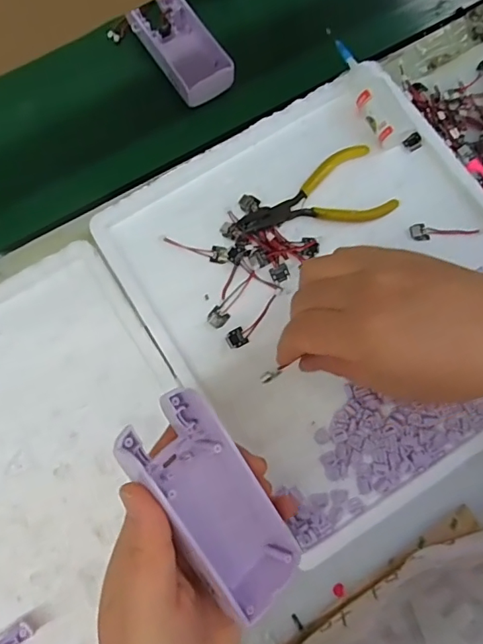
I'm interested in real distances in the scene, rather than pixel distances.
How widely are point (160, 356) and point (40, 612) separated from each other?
17.1 cm

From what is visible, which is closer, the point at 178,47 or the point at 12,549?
the point at 12,549

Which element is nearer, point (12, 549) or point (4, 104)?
point (12, 549)

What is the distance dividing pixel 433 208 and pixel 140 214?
21.0 centimetres

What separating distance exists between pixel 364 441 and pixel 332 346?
10.8cm

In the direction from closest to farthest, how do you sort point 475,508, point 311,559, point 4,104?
point 311,559, point 475,508, point 4,104

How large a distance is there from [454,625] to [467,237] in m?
0.247

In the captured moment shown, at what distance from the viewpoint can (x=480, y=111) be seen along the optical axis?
15.97 inches

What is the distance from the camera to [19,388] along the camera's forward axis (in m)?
0.329

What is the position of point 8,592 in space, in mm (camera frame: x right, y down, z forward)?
(-144, 166, 303)

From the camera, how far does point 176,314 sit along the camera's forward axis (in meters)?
0.341

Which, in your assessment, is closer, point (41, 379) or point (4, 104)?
point (41, 379)

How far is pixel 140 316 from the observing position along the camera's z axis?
1.107 ft

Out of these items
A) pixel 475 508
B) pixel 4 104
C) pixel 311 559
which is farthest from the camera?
pixel 4 104

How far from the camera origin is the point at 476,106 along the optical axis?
1.333ft

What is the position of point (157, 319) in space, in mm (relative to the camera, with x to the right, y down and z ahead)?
(-58, -2, 339)

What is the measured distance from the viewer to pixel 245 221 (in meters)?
0.353

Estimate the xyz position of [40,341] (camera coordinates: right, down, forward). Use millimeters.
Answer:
(-137, 13, 335)

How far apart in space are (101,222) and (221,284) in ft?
0.313

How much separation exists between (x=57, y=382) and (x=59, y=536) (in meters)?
0.097

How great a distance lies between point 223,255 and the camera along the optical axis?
352 millimetres

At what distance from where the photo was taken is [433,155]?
36.8 cm

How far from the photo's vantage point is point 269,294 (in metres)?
0.346
